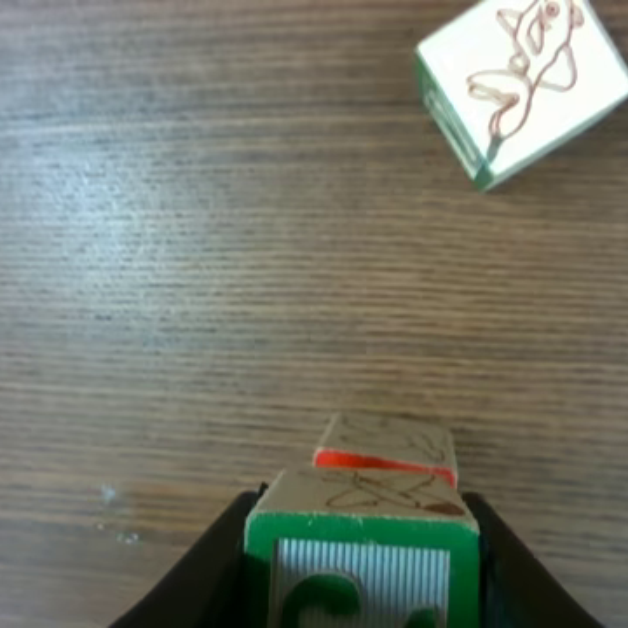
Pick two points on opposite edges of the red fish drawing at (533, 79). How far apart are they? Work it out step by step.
True size ≈ 1.9 cm
Edges: (473, 74), (574, 84)
Size in the image = √((574 - 473)² + (84 - 74)²) = 101 px
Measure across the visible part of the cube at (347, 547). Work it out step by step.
True size ≈ 3.1 cm
Edges: (245, 547), (478, 547)
Size in the image = 478 - 245 = 233 px
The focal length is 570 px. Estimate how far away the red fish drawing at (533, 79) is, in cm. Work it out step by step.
Distance from the camera = focal length × true size / size in the image = 570 × 1.9 / 101 = 10.7 cm
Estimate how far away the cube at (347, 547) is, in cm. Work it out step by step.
Distance from the camera = focal length × true size / size in the image = 570 × 3.1 / 233 = 7.6 cm
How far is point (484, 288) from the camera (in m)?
0.141
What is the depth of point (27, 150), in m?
0.152
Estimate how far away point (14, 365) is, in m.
0.158
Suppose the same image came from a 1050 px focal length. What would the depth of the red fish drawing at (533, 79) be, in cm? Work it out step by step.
Distance from the camera = focal length × true size / size in the image = 1050 × 1.9 / 101 = 19.8 cm
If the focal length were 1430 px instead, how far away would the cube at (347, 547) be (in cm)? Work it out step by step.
Distance from the camera = focal length × true size / size in the image = 1430 × 3.1 / 233 = 19.0 cm
